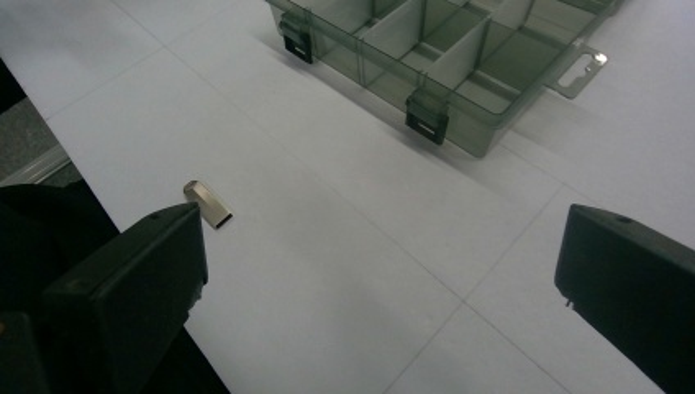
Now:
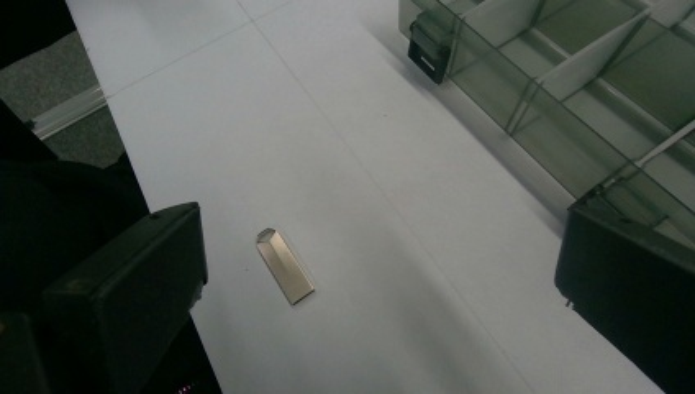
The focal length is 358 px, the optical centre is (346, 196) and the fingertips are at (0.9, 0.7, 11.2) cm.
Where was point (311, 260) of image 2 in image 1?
[227, 196]
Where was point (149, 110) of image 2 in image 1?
[86, 121]
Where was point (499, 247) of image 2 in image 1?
[365, 159]
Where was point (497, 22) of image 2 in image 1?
[340, 13]
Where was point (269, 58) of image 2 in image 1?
[181, 69]
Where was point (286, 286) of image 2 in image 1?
[208, 216]
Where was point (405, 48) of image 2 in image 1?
[283, 44]
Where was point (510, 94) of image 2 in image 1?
[351, 54]
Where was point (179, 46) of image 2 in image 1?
[106, 72]
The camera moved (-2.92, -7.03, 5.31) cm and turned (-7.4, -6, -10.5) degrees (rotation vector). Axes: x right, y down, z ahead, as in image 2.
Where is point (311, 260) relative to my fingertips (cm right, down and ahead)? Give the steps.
Same point in image 1: (227, 196)
Lens distortion: small
Corrected for the turn = (227, 196) rotated by (7.4, 6, 10.5) degrees = (272, 132)
Parallax in y = 132 - 260 = -128 px
Pixels from centre = 132 - 196 = -64 px
Depth = (focal length × move down - pixels from centre × move ahead) / parallax = (358 × (-7.03) - (-64) × 5.31) / (-128) = (-2516.74 - (-339.84)) / (-128) = -2176.9 / (-128) = 17.0 cm
Right of the camera = (x - centre x) × depth / focal length = (311 - 346) × 17.0 / 358 = -1.7 cm
Down from the camera = (y - centre y) × depth / focal length = (260 - 196) × 17.0 / 358 = 3.0 cm
From the fingertips = (right, down, depth) - fingertips = (-1.7, 3.0, 17.0) - (0.9, 0.7, 11.2) = (-2.6, 2.3, 5.8) cm
Between the fingers? no
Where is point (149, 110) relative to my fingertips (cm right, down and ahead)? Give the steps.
Same point in image 1: (86, 121)
Lens distortion: small
Corrected for the turn = (86, 121) rotated by (7.4, 6, 10.5) degrees = (151, 35)
Parallax in y = 35 - 110 = -75 px
Pixels from centre = 35 - 196 = -161 px
Depth = (focal length × move down - pixels from centre × move ahead) / parallax = (358 × (-7.03) - (-161) × 5.31) / (-75) = (-2516.74 - (-854.91)) / (-75) = -1661.83 / (-75) = 22.2 cm
Right of the camera = (x - centre x) × depth / focal length = (149 - 346) × 22.2 / 358 = -12.2 cm
Down from the camera = (y - centre y) × depth / focal length = (110 - 196) × 22.2 / 358 = -5.3 cm
From the fingertips = (right, down, depth) - fingertips = (-12.2, -5.3, 22.2) - (0.9, 0.7, 11.2) = (-13.1, -6.0, 11.0) cm
Between the fingers? no
